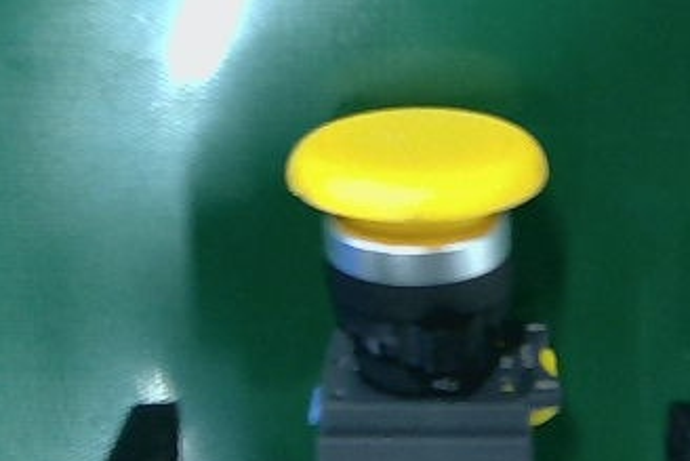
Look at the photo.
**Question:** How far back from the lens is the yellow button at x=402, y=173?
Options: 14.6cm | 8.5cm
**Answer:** 14.6cm

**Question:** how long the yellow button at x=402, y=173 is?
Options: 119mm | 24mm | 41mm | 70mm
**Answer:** 41mm

